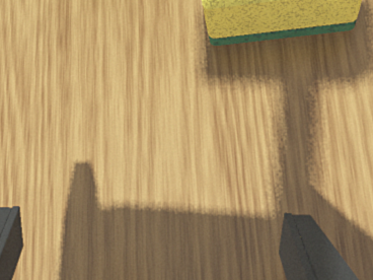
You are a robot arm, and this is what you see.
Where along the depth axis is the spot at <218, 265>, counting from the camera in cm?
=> 22.4
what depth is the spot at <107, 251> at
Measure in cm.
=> 23.1
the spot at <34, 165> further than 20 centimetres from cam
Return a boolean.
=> True
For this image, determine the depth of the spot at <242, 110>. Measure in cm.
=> 24.4
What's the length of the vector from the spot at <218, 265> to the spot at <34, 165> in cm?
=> 9.1
